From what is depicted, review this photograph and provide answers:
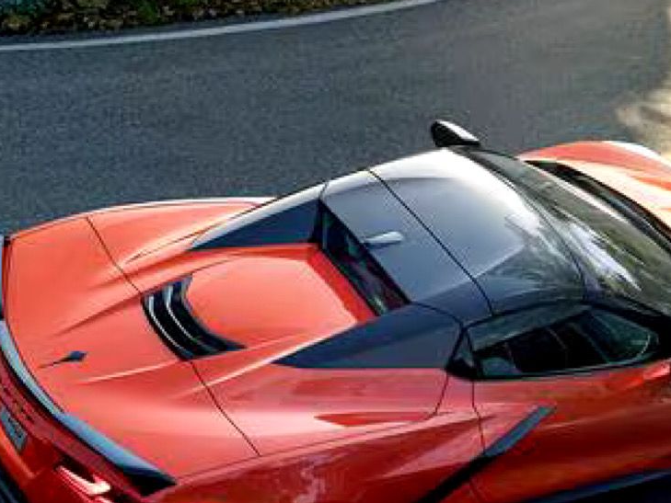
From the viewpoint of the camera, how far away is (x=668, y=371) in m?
5.75

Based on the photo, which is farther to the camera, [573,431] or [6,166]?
[6,166]

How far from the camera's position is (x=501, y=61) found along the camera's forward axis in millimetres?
11086

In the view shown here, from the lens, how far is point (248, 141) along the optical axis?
9566mm

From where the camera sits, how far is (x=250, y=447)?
16.6 ft

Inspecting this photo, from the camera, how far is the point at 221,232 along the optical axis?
243 inches

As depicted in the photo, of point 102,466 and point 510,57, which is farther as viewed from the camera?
point 510,57

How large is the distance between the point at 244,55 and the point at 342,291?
5699 mm

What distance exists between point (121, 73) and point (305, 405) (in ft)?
19.7

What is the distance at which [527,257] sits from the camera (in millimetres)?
5678

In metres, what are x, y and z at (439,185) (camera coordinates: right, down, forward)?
(0.52, -0.33, 6.08)

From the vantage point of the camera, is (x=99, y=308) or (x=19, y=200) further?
(x=19, y=200)

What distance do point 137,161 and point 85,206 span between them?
71 centimetres

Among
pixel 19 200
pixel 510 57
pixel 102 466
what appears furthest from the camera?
pixel 510 57

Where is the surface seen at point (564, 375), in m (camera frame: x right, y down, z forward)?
(1.06, 0.58, 5.57)

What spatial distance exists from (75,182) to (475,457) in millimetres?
4540

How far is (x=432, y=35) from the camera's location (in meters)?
11.6

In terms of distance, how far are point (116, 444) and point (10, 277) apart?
1.37 metres

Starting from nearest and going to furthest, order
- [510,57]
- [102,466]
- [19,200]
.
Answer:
[102,466] < [19,200] < [510,57]

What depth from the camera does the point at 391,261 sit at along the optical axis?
5655mm

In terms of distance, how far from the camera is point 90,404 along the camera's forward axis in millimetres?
5235

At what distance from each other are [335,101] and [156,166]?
1.77 meters

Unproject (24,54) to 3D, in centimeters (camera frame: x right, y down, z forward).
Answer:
(-260, -167, 1082)
